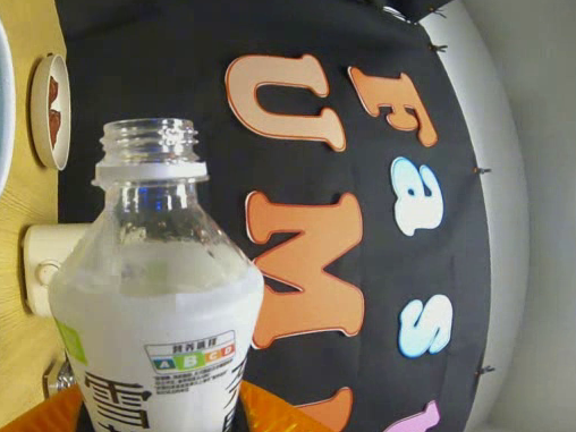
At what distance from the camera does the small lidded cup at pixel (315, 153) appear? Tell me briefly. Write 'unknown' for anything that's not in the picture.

unknown

